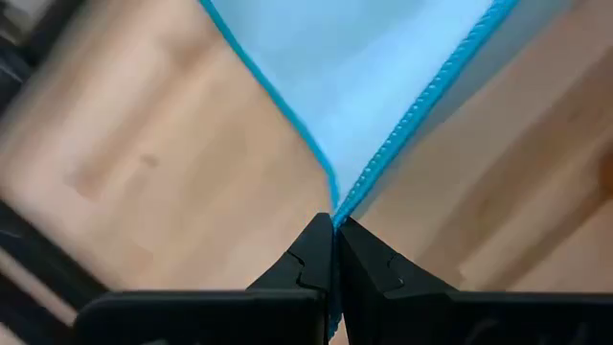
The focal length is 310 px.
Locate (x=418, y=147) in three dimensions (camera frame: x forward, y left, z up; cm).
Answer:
(24.7, -8.7, 2.3)

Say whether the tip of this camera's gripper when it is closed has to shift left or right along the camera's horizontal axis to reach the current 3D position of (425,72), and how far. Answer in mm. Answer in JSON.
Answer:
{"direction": "right", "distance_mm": 74}

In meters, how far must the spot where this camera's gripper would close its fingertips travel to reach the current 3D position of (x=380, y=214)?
0.15

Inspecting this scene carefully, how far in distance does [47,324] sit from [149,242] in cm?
11.9

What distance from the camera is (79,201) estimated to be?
0.27 metres

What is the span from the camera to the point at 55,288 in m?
0.27

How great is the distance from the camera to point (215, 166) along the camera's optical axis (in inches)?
10.12

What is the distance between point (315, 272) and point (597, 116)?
28.8 cm

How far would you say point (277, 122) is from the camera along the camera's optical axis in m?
0.25

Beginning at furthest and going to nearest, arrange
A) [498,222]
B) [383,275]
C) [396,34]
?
[498,222] → [396,34] → [383,275]

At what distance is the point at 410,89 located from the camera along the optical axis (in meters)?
0.22

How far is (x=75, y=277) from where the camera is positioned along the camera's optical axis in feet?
0.88

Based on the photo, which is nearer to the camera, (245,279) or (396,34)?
(396,34)

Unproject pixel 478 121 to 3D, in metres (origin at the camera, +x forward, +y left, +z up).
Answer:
(0.242, -0.133, 0.043)

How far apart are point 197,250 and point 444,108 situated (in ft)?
0.77

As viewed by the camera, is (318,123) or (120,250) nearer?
(318,123)

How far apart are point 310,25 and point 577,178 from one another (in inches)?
9.45

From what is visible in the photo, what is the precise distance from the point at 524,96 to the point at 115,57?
1.073 feet

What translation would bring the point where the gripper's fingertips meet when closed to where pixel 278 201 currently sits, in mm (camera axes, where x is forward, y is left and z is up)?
(149, 35, -3)

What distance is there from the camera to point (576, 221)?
0.25 meters

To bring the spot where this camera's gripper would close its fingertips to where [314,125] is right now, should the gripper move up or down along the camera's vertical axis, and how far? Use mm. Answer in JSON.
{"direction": "up", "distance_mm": 57}

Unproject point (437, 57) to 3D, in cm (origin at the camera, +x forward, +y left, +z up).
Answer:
(22.0, -9.2, 8.4)

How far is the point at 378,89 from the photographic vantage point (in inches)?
8.86

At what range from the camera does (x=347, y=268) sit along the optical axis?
0.08 m

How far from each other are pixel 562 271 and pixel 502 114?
140mm

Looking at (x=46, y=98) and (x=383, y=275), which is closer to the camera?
(x=383, y=275)

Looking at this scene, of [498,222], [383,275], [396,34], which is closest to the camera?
[383,275]
